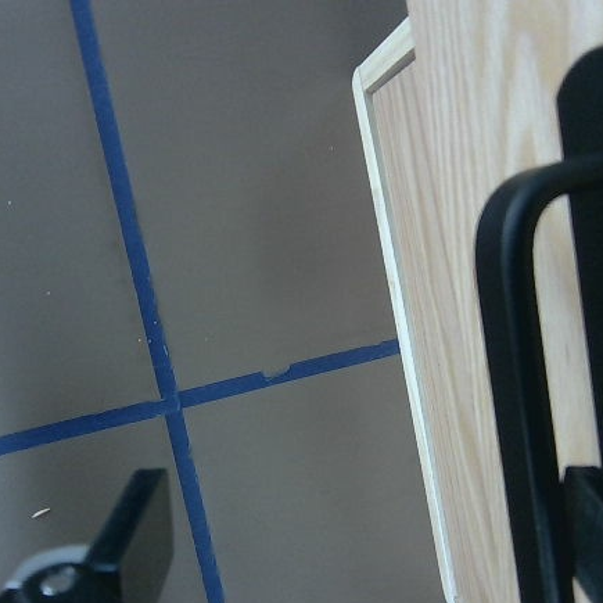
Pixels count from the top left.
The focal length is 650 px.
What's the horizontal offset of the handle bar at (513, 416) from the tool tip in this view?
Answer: Right: 3.1 cm
